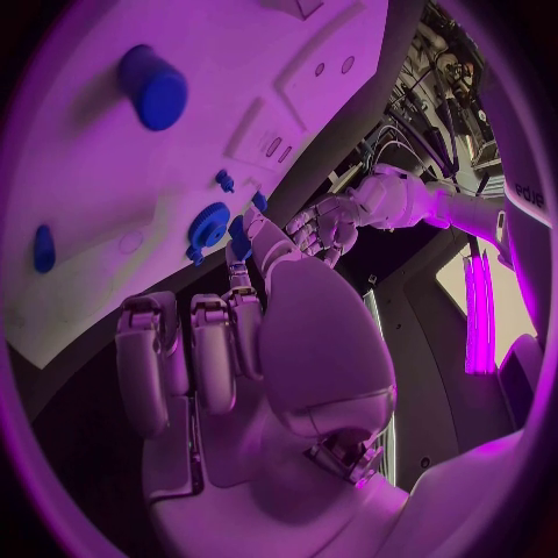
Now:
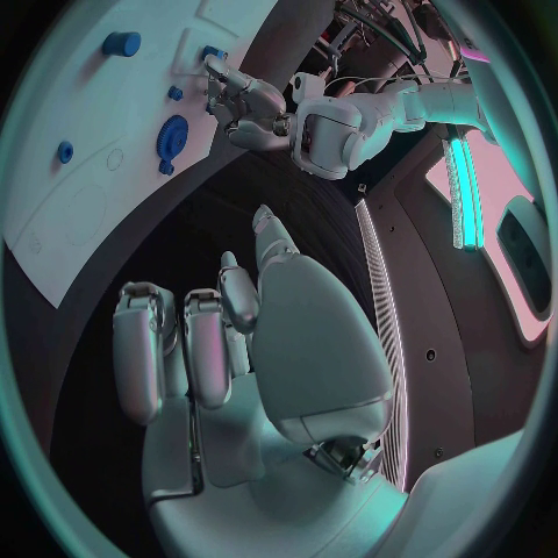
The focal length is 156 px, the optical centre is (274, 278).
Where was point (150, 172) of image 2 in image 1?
[175, 256]
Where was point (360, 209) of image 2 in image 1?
[369, 300]
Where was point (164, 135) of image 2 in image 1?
[202, 222]
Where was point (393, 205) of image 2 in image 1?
[401, 301]
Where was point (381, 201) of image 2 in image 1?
[390, 295]
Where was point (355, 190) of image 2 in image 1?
[365, 280]
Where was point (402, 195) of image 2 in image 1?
[411, 292]
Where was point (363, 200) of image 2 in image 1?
[372, 291]
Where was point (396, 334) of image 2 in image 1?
[392, 436]
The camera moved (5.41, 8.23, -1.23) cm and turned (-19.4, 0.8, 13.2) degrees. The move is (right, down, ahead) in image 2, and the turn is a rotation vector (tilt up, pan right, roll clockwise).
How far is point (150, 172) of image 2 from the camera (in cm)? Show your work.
In image 1: (175, 256)
Lens distortion: too large to triangulate
Depth ≈ 17.7 cm
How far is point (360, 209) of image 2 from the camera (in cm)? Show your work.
In image 1: (369, 300)
Lens distortion: too large to triangulate
Depth ≈ 256.8 cm
